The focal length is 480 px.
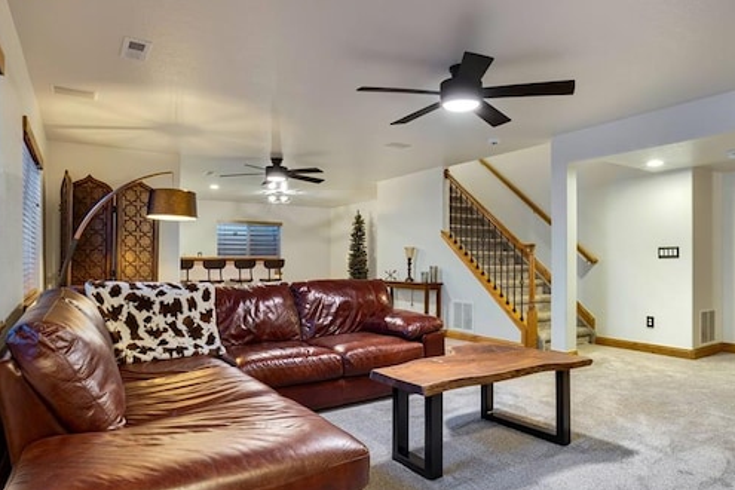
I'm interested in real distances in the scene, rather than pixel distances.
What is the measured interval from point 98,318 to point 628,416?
3.45m

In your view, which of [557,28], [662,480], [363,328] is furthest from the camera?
[363,328]

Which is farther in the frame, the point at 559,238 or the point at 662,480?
the point at 559,238

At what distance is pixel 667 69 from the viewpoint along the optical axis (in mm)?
3352

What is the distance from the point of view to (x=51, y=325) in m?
1.67

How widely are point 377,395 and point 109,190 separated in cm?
410

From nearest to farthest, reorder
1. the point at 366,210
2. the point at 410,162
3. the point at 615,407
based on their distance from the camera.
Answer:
the point at 615,407, the point at 410,162, the point at 366,210

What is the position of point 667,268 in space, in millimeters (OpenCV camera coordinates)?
(3481, 269, 5432)

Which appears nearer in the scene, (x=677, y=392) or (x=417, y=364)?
(x=417, y=364)

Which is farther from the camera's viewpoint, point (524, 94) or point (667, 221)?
point (667, 221)

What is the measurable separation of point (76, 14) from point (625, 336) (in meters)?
6.21

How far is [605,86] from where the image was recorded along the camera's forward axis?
3710 mm

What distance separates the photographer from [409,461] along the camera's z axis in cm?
247

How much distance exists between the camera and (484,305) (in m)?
6.20

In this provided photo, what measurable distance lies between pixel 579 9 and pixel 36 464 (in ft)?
10.2

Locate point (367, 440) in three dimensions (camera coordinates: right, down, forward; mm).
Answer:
(2, 1194, 2877)

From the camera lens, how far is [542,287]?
6694 mm

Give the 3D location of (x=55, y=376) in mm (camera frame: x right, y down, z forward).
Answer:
(-1051, 445, 1623)

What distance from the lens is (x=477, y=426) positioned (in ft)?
10.1

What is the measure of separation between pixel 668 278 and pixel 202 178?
688 centimetres

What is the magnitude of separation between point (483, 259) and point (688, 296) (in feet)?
8.59

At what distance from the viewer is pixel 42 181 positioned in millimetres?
5158

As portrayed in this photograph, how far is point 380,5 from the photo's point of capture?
2552mm
